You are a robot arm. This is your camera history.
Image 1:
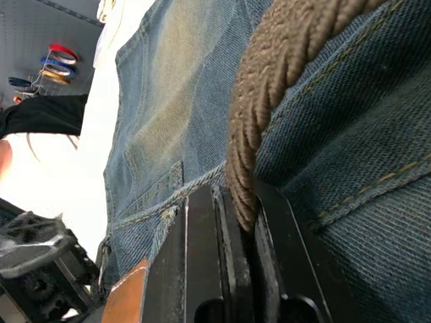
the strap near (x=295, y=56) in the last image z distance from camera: 6 cm
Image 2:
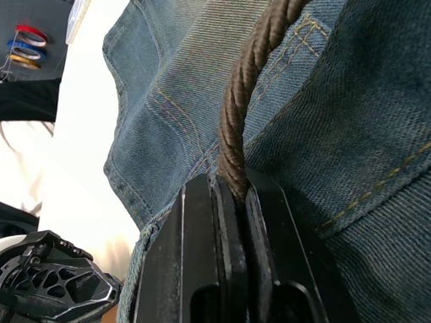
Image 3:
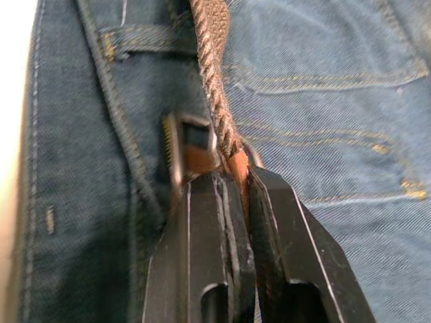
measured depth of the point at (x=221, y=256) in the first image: 6 cm
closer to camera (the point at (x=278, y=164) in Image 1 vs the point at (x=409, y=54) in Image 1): the point at (x=409, y=54) in Image 1
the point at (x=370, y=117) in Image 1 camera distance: 9 cm
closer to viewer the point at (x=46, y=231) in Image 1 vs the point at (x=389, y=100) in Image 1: the point at (x=389, y=100) in Image 1
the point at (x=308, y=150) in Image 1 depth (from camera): 10 cm
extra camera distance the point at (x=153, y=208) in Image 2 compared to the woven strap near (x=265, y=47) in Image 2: 10 cm
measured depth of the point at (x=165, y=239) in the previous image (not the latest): 7 cm
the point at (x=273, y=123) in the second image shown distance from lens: 10 cm
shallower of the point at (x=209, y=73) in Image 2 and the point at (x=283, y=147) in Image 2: the point at (x=283, y=147) in Image 2
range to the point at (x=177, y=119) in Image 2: 16 cm
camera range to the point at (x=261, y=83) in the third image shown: 16 cm
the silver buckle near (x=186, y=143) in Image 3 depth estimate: 12 cm
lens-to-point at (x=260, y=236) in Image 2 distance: 7 cm
